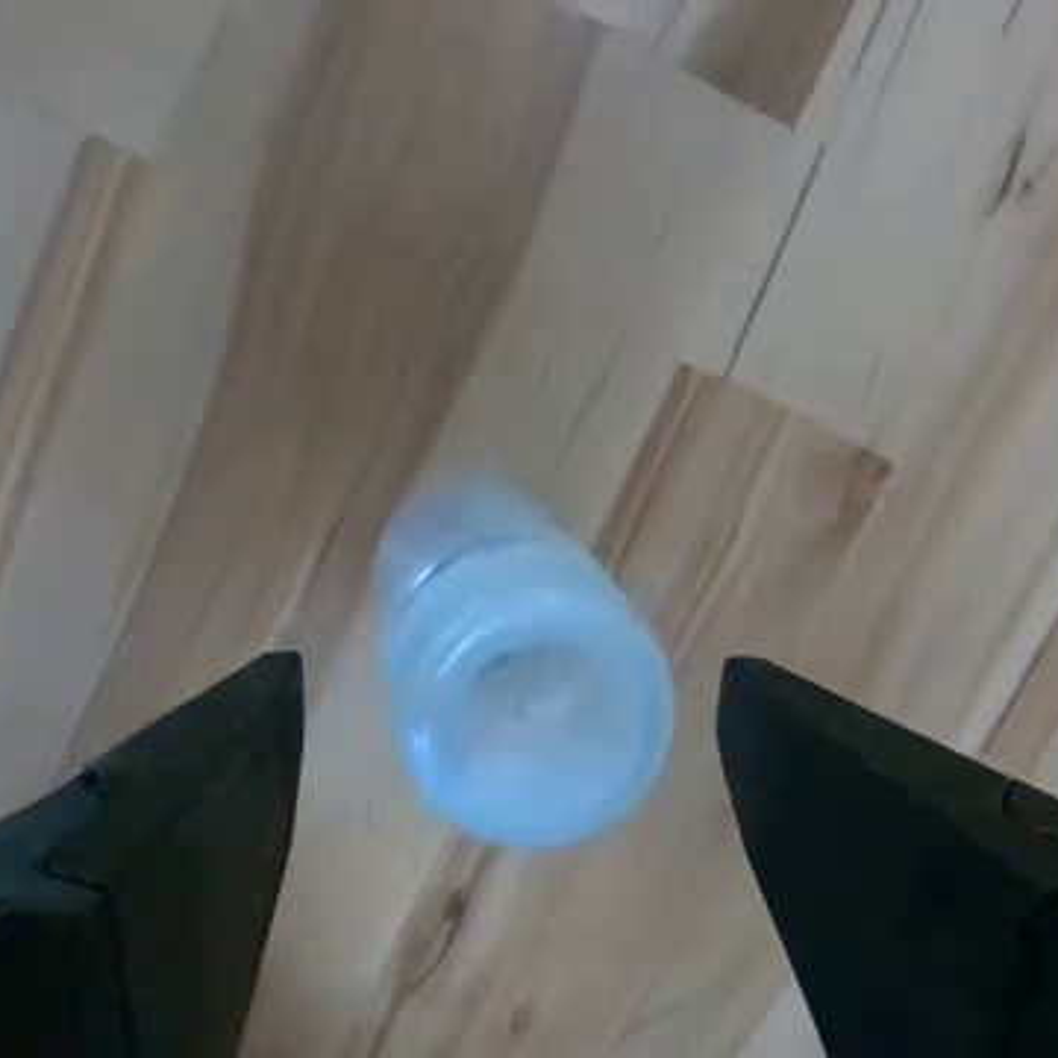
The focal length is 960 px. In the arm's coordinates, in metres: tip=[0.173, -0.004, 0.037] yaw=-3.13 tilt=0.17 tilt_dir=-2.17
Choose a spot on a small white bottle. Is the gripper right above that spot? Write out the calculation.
Small white bottle: pixel (527, 662)
Going straight down, the gripper lands at: (530, 701)
Offset right in the picture ≈ 0.000 m
Offset up in the picture ≈ 0.005 m
Picture right, in the arm's axes = (cos(yaw), sin(yaw)) = (cos(-3.13), sin(-3.13)) = (-1.000, -0.012)
Picture up, in the arm's axes = (-sin(yaw), cos(yaw)) = (0.012, -1.000)
Move = offset right × picture right + offset up × picture up = 0.000 × (-1.000, -0.012) + 0.005 × (0.012, -1.000) = (0.000, -0.005) m
Target = tip + move = (0.173, -0.004) + (0.000, -0.005) = (0.173, -0.009) m
Length of the move = √(0.000² + (-0.005)²) = 0.005 m
Lined up (within 0.02 m)? 0.005 < 0.02, so yes
